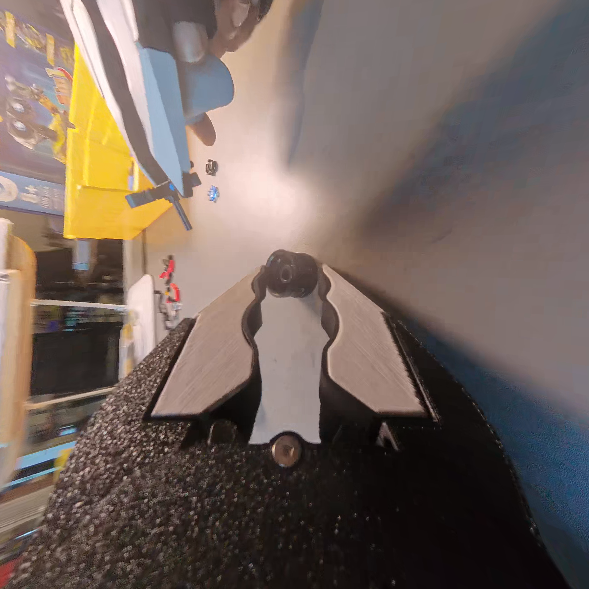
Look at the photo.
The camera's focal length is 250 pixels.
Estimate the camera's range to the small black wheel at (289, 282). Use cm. Approx. 14.2 cm.
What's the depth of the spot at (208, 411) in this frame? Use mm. Approx. 63 mm.
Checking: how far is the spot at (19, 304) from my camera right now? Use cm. Approx. 32.1 cm.
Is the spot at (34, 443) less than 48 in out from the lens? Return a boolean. False
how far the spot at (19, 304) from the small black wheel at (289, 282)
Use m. Approx. 0.397 m.
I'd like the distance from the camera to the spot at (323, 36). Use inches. Approx. 6.2 in.
